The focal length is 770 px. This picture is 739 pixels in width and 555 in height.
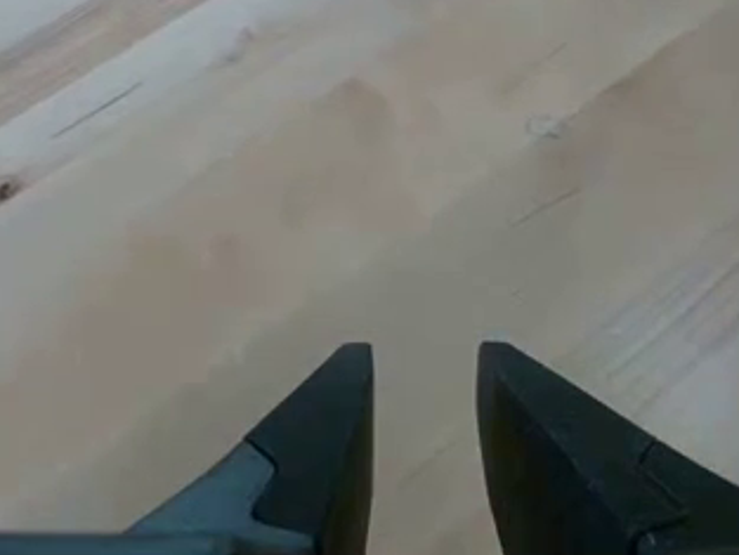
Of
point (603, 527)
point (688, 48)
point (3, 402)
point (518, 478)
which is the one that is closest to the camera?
point (603, 527)

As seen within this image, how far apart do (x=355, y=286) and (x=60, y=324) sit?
7.2 cm

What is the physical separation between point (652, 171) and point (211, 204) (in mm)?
115

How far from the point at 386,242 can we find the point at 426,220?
0.012 metres

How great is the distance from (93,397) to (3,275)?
1.56 inches

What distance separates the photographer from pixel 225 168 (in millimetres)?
198

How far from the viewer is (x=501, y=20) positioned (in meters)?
0.213

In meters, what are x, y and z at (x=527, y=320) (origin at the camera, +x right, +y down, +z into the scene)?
(0.038, 0.010, 0.187)

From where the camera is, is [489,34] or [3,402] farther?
[489,34]

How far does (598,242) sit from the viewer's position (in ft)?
0.634

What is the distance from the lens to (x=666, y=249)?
0.633 ft

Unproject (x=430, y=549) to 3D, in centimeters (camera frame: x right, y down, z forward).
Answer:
(1.4, 6.0, 17.1)

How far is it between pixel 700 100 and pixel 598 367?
81 mm

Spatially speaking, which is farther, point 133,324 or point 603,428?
point 133,324

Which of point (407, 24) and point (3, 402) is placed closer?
point (3, 402)

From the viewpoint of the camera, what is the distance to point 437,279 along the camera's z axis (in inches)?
7.47

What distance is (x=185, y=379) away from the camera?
0.181 metres

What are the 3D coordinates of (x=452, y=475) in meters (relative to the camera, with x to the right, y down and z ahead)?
(0.019, 0.045, 0.176)

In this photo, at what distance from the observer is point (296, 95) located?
0.204 m

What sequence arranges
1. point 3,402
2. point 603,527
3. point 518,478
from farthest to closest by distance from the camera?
point 3,402, point 518,478, point 603,527

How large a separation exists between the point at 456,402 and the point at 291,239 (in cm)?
5.7

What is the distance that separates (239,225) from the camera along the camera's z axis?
0.634 ft

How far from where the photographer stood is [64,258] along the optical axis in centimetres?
19.0
